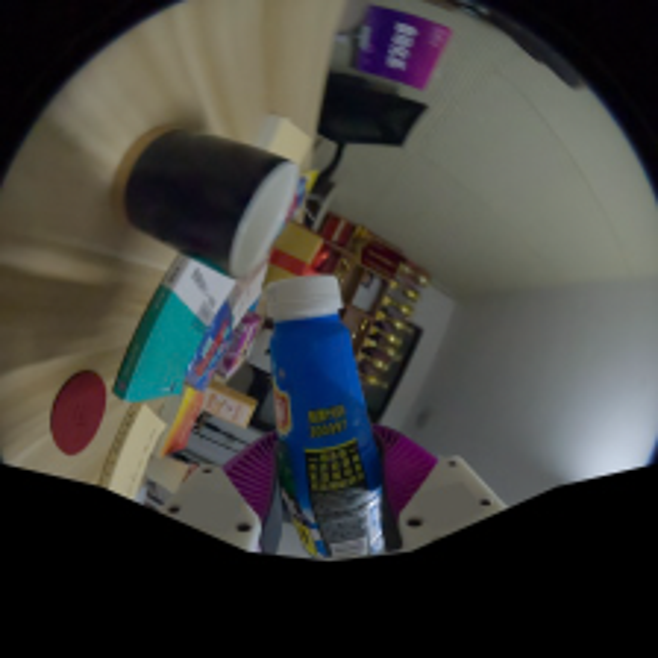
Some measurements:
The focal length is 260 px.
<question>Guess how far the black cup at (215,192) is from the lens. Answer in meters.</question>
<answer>0.107 m.</answer>
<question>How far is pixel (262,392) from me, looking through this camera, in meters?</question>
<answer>3.462 m.</answer>
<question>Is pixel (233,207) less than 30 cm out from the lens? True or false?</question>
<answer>True.</answer>
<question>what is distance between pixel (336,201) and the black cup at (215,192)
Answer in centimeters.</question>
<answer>300.8 cm.</answer>
